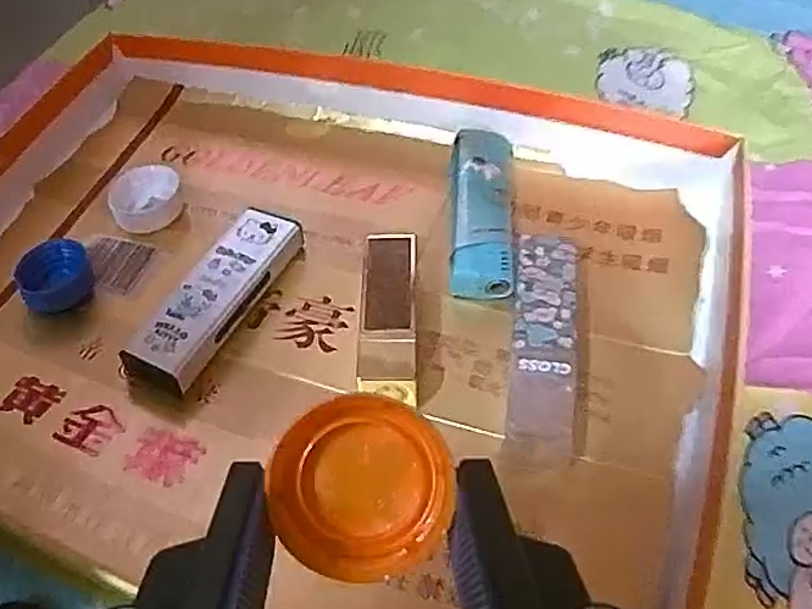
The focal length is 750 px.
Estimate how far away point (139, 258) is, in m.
0.287
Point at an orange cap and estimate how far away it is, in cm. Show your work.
Location: (361, 475)
Endpoints: (360, 394), (360, 581)
Span in pixels = 581 - 394 = 187 px
Real span: about 3.1 cm
Depth = focal length * real span / span in pixels = 750 * 3.1 / 187 = 12.4 cm
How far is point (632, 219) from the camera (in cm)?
27.9
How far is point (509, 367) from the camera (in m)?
0.240
